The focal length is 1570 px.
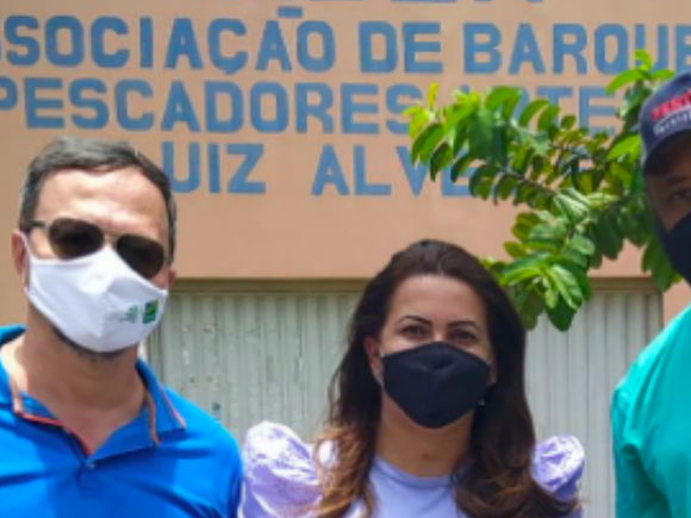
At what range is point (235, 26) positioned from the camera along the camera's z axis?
7.07m

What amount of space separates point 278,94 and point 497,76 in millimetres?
994

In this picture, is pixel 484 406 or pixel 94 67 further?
pixel 94 67

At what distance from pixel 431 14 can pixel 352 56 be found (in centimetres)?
41

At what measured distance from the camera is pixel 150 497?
2858 millimetres

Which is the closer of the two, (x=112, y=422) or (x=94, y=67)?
(x=112, y=422)

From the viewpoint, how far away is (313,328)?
7.35 meters

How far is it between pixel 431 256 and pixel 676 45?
14.1ft

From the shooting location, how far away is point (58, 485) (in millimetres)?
2780

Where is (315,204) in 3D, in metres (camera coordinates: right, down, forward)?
(-0.14, -0.25, 7.12)

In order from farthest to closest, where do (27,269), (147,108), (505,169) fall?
(147,108) > (505,169) > (27,269)

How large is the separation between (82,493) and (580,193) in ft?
5.65

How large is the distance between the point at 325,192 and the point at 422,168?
453 millimetres

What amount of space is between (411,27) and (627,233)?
351cm

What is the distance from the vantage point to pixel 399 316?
10.3 ft

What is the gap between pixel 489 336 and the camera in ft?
10.4

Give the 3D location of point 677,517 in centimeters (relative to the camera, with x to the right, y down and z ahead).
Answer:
(60, 47, 280)

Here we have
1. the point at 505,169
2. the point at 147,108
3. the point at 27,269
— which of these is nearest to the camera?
the point at 27,269

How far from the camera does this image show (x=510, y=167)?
157 inches

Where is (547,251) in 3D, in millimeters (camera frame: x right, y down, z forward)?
(475, -17, 3671)

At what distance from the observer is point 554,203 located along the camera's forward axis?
3.87m

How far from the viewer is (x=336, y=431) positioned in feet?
10.6

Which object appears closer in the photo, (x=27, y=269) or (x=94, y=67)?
(x=27, y=269)
